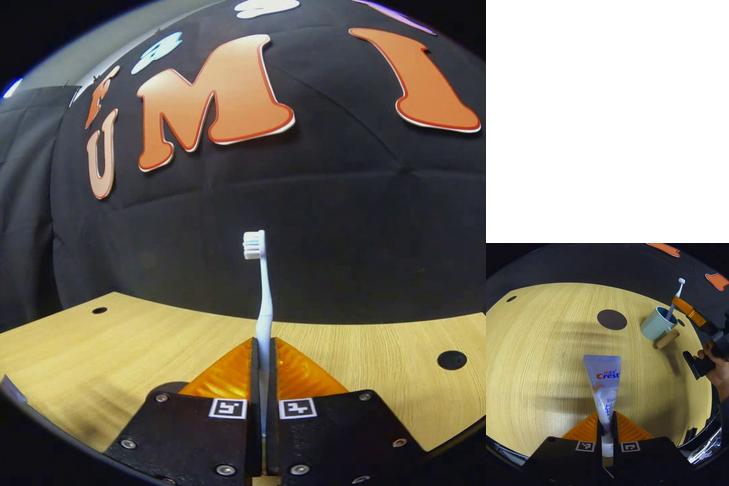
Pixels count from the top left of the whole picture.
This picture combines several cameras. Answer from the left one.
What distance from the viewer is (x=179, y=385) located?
0.775ft

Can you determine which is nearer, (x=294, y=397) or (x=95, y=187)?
(x=294, y=397)

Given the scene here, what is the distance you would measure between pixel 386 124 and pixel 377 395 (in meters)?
0.333

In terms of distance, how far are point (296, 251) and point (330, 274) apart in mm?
70

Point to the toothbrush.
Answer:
(262, 296)

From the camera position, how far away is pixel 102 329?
1.377ft

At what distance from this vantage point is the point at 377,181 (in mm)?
246

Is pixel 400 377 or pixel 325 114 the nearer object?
pixel 400 377

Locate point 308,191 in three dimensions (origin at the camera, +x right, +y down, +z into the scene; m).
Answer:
(0.094, -0.086, 0.297)

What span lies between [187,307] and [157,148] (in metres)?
0.438

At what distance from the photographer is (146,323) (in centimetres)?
45.7

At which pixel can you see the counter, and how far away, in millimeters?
[130,344], 357 millimeters

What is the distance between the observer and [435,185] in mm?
202

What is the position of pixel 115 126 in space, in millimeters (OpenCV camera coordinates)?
(-370, -377, 454)

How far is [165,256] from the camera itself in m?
0.492

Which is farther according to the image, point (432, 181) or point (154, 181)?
point (154, 181)

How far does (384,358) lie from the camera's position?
218 millimetres

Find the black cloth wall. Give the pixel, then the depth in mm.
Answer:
[367, 223], 272 mm

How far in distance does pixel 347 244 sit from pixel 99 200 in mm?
705

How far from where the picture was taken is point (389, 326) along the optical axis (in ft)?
0.954
